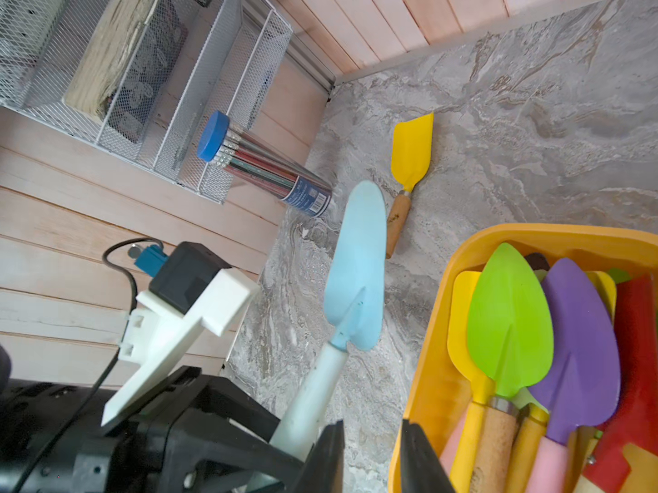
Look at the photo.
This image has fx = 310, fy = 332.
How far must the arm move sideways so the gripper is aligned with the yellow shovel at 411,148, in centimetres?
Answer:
About 4.6 centimetres right.
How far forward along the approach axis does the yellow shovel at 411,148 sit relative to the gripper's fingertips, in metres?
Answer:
0.376 metres forward.
